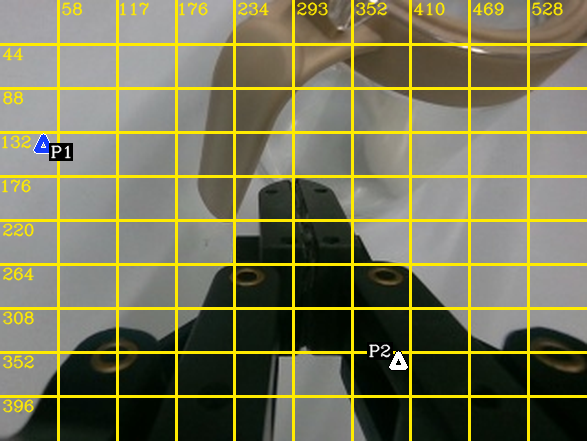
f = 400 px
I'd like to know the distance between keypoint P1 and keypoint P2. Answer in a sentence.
The 3D distance between keypoint P1 and keypoint P2 comes to 15.0 cm.
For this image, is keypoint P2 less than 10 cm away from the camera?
Yes.
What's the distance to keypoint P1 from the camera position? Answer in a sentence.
Keypoint P1 has a depth from the camera of 14.5 cm.
